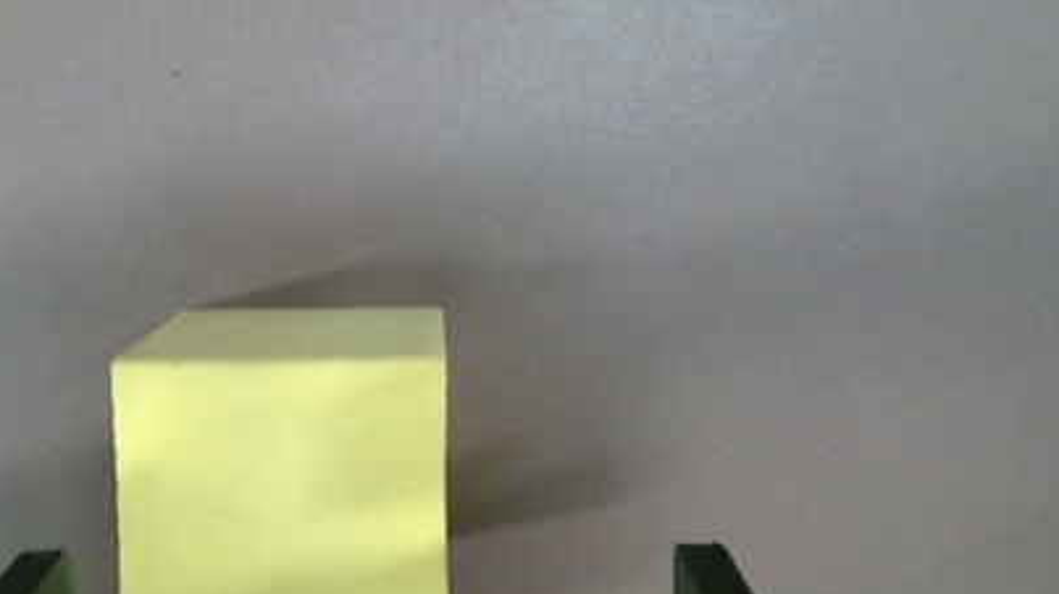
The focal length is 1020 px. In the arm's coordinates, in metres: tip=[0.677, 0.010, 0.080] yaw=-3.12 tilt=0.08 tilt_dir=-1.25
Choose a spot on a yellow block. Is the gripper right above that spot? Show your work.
Yellow block: at (290, 484)
Spot straight below the gripper: (389, 506)
Gap right in the image ≈ -0.018 m
Gap up in the image ≈ 0.004 m
Image right, in the arm's axes = (cos(yaw), sin(yaw)) = (cos(-3.12), sin(-3.12)) = (-1.000, -0.022)
Image up, in the arm's axes = (-sin(yaw), cos(yaw)) = (0.022, -1.000)
Move = gap right × image right + gap up × image up = -0.018 × (-1.000, -0.022) + 0.004 × (0.022, -1.000) = (0.018, -0.004) m
Target = tip + move = (0.677, 0.010) + (0.018, -0.004) = (0.695, 0.006) m
Length of the move = √(0.018² + (-0.004)²) = 0.018 m
Lined up (within 0.02 m)? 0.018 < 0.02, so yes
